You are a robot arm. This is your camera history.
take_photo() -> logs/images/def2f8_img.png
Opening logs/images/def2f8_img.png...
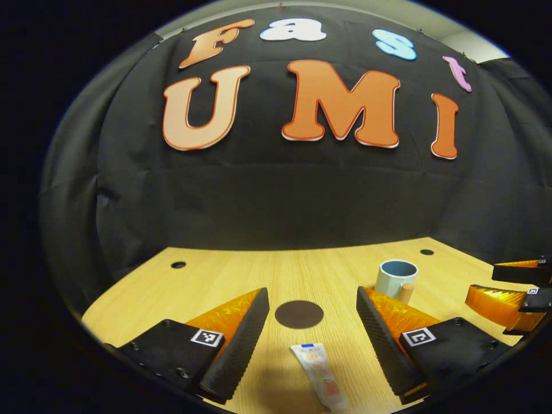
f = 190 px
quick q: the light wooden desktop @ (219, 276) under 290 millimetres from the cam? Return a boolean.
False
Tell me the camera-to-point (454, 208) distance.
Around 439 millimetres
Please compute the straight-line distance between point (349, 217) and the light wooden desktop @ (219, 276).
Around 411 millimetres
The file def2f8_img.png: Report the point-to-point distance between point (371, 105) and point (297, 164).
Around 288 millimetres
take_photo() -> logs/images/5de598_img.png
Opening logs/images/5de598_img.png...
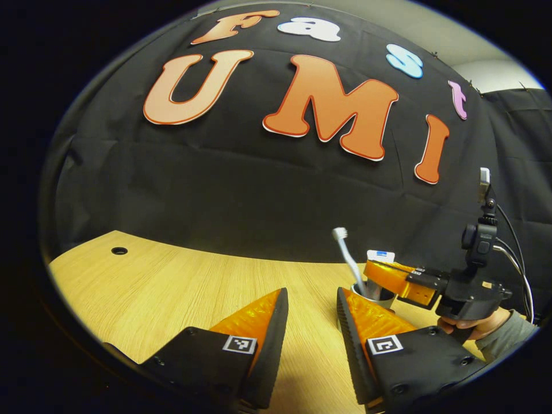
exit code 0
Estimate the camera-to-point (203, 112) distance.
Around 388 millimetres
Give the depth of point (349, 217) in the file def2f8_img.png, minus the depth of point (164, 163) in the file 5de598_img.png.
93 millimetres
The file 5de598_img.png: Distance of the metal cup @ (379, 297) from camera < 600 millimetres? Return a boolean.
True
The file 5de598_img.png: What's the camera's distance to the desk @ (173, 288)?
Around 307 millimetres
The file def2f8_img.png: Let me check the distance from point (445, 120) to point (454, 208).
Around 375 millimetres
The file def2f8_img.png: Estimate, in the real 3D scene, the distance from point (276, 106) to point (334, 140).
Around 188 millimetres
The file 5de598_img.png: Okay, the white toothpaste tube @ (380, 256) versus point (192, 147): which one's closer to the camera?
The white toothpaste tube @ (380, 256)
